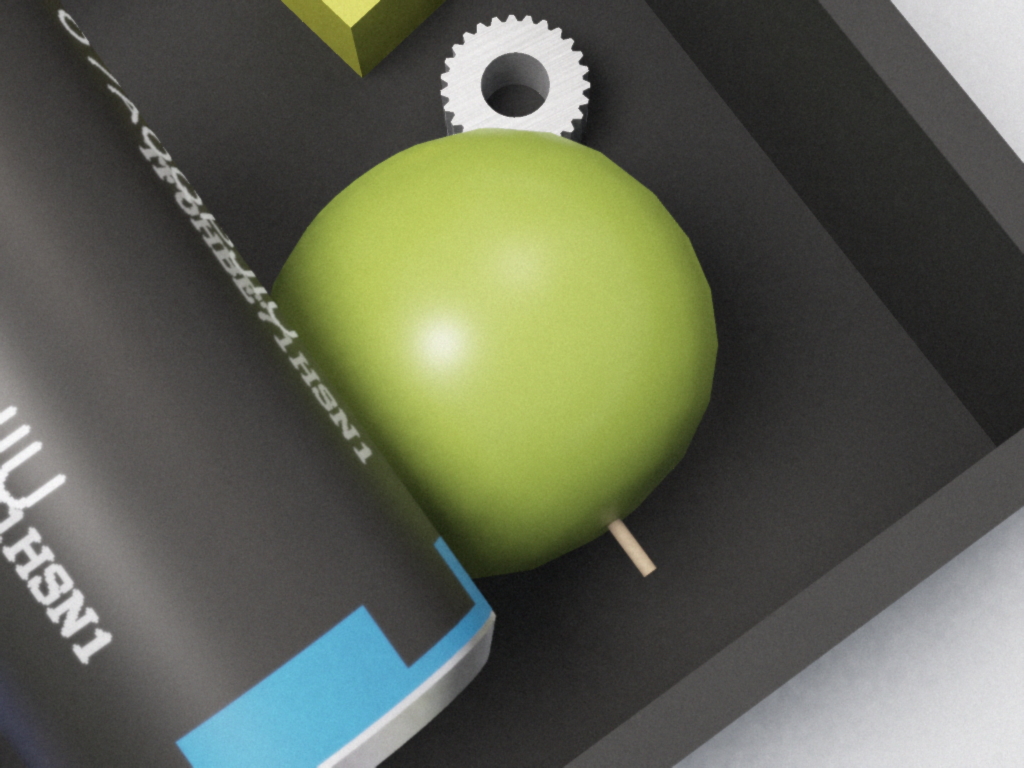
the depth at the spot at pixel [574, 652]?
Approximately 13.9 inches
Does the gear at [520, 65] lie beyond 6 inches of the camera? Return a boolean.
True
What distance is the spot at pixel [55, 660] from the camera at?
Approximately 9.8 inches
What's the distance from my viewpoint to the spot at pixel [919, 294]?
Approximately 13.6 inches
